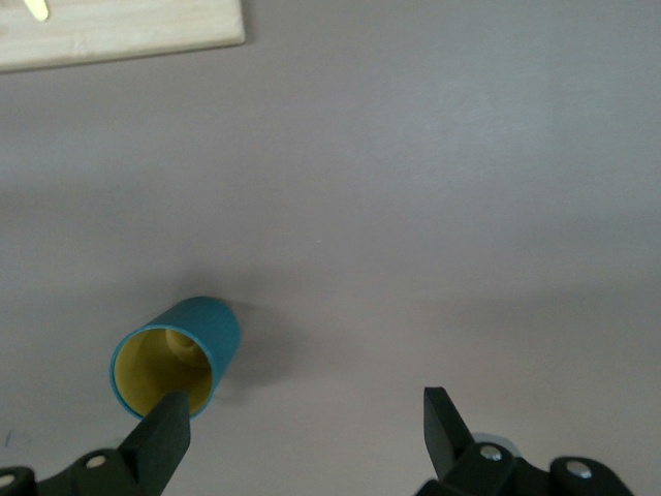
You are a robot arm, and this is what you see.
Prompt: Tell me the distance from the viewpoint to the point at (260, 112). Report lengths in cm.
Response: ~36.4 cm

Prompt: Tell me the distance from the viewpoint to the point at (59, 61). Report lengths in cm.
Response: ~34.7 cm

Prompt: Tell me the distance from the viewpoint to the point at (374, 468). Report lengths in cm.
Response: ~40.8 cm

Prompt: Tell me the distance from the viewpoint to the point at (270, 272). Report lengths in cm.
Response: ~38.3 cm

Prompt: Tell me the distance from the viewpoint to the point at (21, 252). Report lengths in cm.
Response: ~37.9 cm

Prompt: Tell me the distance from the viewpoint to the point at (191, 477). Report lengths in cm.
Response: ~41.1 cm

